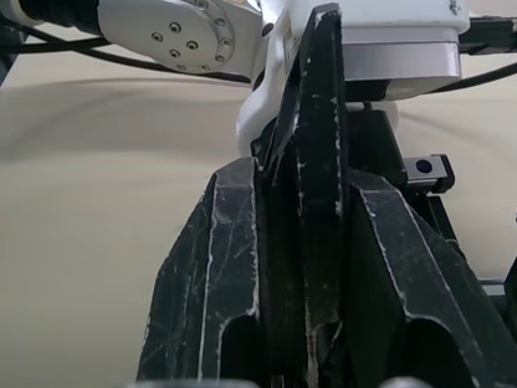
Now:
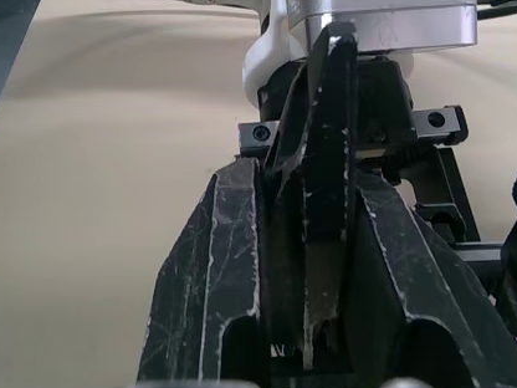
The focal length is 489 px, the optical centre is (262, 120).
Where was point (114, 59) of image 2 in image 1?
[91, 122]
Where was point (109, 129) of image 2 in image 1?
[86, 192]
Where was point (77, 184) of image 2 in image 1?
[51, 248]
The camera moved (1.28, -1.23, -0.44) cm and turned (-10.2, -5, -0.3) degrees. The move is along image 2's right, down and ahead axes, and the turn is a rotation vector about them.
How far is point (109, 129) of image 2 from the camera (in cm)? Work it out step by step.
Match in image 1: (86, 192)
Lens distortion: small
Corrected for the turn = (86, 192) rotated by (10.2, 5, 0.3) degrees = (134, 103)
Shift in y = 103 − 129 = -26 px
Pixels from centre = 103 − 120 = -17 px
Depth = (focal length × move down − pixels from centre × move ahead) / shift = (489 × (-1.23) − (-17) × (-0.44)) / (-26) = (-601.47 − 7.48) / (-26) = -608.95 / (-26) = 23.4 cm
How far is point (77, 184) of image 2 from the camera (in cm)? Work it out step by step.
Match in image 1: (51, 248)
Lens distortion: small
Corrected for the turn = (51, 248) rotated by (10.2, 5, 0.3) degrees = (105, 155)
Shift in y = 155 − 184 = -29 px
Pixels from centre = 155 − 120 = 35 px
Depth = (focal length × move down − pixels from centre × move ahead) / shift = (489 × (-1.23) − 35 × (-0.44)) / (-29) = (-601.47 − (-15.4)) / (-29) = -586.07 / (-29) = 20.2 cm
